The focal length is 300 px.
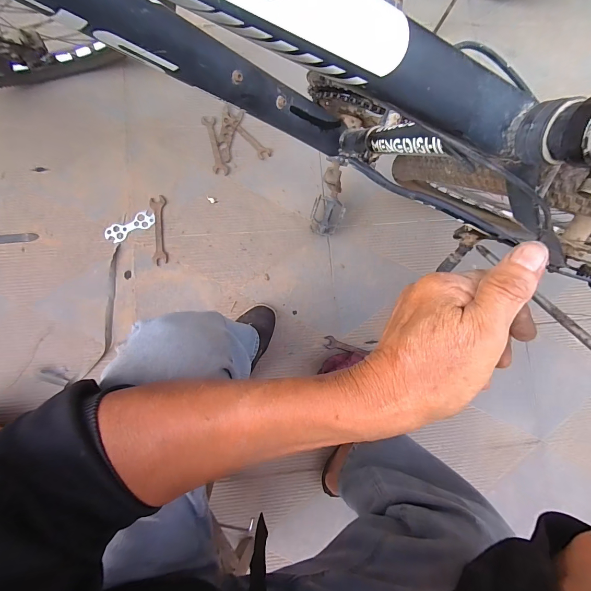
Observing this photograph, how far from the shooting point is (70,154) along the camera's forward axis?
762 millimetres

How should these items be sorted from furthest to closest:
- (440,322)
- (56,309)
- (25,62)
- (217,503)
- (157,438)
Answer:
(56,309), (217,503), (25,62), (157,438), (440,322)

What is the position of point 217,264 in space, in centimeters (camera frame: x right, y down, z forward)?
(-19.8, -7.9, 75.5)

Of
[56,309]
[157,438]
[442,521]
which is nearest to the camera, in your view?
[157,438]

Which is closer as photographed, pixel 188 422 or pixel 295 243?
pixel 188 422

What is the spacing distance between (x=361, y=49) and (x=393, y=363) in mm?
167

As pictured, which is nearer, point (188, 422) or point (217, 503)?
point (188, 422)

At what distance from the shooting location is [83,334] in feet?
2.49

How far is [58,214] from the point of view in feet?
2.42

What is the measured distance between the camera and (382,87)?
16.8 centimetres

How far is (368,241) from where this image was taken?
78.5cm

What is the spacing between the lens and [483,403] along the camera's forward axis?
85.5 centimetres

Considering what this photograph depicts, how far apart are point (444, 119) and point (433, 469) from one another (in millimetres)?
439

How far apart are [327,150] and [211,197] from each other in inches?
15.22

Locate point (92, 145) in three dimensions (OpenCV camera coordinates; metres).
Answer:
(-0.530, -0.391, 0.776)

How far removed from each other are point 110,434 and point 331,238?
2.196 feet

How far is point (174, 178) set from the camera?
2.534 feet

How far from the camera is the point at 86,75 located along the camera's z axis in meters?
0.75

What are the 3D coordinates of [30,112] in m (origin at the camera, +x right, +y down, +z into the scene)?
(-0.666, -0.460, 0.746)

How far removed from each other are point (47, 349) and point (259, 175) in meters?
0.67

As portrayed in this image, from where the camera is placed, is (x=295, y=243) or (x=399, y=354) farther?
(x=295, y=243)

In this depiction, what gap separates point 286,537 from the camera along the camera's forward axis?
0.67m

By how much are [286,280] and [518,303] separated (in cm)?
62.2
